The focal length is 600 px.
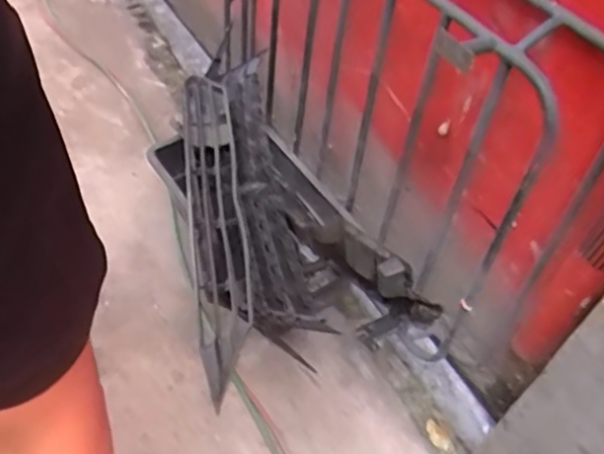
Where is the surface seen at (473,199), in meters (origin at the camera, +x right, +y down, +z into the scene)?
(0.377, -0.060, 1.317)

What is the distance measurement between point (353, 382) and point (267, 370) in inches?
8.01

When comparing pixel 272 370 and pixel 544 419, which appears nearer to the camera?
pixel 544 419

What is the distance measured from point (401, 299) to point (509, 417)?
36.2cm

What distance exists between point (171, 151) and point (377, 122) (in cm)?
50.3

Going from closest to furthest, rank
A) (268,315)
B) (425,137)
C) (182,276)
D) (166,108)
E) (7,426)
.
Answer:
(7,426), (268,315), (425,137), (182,276), (166,108)

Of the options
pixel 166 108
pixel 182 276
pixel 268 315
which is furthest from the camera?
pixel 166 108

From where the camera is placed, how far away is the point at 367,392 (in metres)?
1.358

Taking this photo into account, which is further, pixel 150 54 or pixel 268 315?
pixel 150 54

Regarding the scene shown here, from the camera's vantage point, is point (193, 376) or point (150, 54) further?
point (150, 54)

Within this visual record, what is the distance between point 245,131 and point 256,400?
25.37 inches

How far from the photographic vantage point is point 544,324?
118.0 cm

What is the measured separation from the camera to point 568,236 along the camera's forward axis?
1.054 m

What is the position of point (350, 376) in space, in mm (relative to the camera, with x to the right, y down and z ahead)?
(113, 345, 1381)

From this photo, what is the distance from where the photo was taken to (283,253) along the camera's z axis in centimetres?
126.2

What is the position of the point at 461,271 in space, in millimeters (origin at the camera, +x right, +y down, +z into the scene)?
(382, 108, 1432)

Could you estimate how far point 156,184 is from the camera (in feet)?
5.431

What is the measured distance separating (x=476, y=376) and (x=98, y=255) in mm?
1430

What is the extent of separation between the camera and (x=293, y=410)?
1.351 m

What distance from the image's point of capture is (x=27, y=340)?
299mm

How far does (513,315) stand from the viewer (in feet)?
4.198

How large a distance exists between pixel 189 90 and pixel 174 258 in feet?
1.421

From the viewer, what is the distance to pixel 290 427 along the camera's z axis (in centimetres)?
132.2
